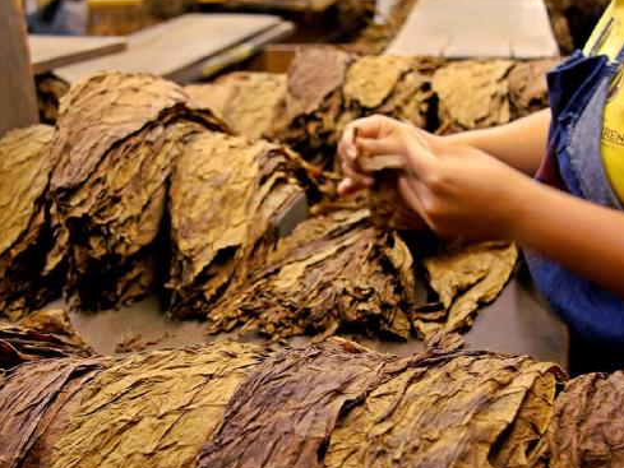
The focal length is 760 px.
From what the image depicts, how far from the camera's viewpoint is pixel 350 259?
1.29 meters

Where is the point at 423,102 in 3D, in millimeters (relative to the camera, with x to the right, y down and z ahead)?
(279, -331, 1944)

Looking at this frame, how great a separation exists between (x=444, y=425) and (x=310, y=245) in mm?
720

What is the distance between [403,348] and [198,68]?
5.61 ft

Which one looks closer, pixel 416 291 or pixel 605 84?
pixel 605 84

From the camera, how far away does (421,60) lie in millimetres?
2105

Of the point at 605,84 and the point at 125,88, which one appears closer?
the point at 605,84

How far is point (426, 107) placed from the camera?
1945mm

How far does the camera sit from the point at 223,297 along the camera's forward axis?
1302 millimetres

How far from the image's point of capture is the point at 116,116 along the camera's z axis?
1.41 m

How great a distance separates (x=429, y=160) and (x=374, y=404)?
49 centimetres

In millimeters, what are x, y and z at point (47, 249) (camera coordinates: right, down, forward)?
(-502, 29, 1416)

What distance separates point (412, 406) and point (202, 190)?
76 cm

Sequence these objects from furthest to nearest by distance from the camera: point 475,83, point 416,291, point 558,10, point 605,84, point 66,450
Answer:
point 558,10
point 475,83
point 416,291
point 605,84
point 66,450

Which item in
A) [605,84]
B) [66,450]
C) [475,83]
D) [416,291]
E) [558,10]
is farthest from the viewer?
[558,10]

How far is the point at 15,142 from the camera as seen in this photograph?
5.17 feet

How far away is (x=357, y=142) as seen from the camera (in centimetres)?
135

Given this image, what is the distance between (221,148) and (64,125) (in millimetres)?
295

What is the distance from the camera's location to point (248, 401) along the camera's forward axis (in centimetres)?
75

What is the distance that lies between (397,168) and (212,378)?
0.62m

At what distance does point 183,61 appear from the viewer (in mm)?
2531

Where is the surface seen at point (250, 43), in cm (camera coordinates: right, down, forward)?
(-25, -78, 312)

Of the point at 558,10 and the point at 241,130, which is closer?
the point at 241,130
